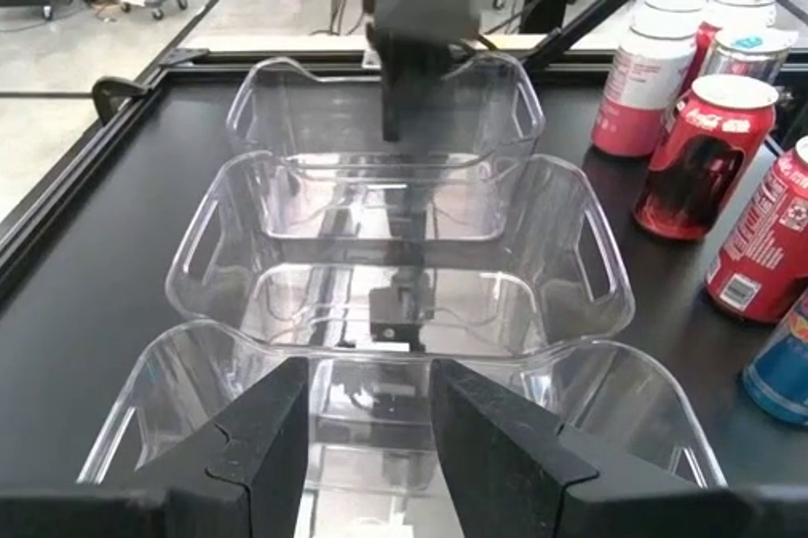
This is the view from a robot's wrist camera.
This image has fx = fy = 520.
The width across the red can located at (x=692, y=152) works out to 5.8 cm.
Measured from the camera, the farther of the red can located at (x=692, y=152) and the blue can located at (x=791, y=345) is the red can.
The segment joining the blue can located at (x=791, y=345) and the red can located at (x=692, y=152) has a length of 16.5 cm.
